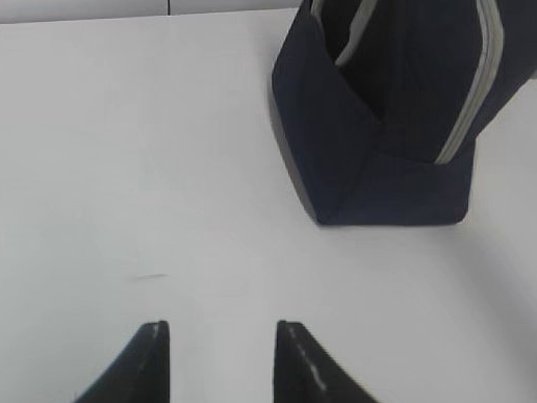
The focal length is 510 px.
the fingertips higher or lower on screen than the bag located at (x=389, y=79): lower
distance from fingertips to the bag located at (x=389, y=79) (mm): 306
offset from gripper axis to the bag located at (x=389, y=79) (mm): right: 126; up: 40
